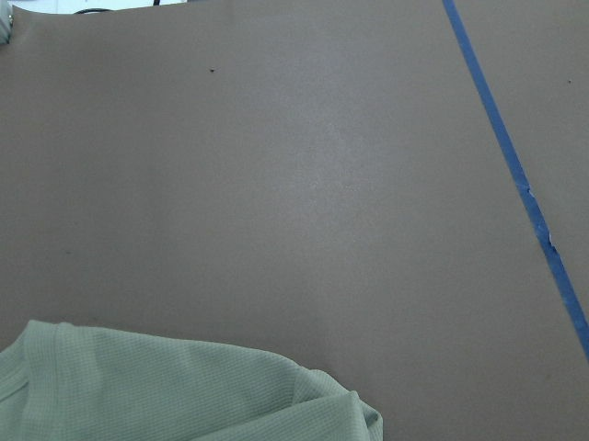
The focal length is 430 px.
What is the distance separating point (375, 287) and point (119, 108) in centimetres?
23.5

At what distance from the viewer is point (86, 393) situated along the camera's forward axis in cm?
25.1

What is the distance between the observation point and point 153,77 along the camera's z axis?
341 millimetres

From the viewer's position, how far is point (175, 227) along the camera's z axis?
294 mm

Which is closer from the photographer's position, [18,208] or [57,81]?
[18,208]

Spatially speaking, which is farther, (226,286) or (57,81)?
(57,81)

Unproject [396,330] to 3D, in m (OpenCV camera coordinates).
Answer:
(0.065, 0.072, 0.274)

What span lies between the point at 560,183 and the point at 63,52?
404mm

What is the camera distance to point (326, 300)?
27.9 cm

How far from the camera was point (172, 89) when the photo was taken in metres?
0.338

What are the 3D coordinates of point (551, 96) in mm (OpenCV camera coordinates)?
(210, -100, 348)

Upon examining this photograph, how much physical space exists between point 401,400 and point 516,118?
9.23 inches

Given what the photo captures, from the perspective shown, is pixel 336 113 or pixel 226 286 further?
pixel 336 113

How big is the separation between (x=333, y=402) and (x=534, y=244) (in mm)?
178

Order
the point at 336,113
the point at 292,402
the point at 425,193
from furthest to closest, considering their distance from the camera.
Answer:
the point at 336,113
the point at 425,193
the point at 292,402

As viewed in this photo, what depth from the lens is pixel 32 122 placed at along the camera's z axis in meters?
0.321

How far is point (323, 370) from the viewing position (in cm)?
26.3

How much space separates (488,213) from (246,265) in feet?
0.580

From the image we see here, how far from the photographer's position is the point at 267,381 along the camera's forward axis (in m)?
0.258

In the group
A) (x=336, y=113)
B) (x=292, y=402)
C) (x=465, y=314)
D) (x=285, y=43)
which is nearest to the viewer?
(x=292, y=402)

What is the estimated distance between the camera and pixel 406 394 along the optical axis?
10.21 inches

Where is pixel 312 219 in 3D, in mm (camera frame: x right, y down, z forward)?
(12, 0, 300)

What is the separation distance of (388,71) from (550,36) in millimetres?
154
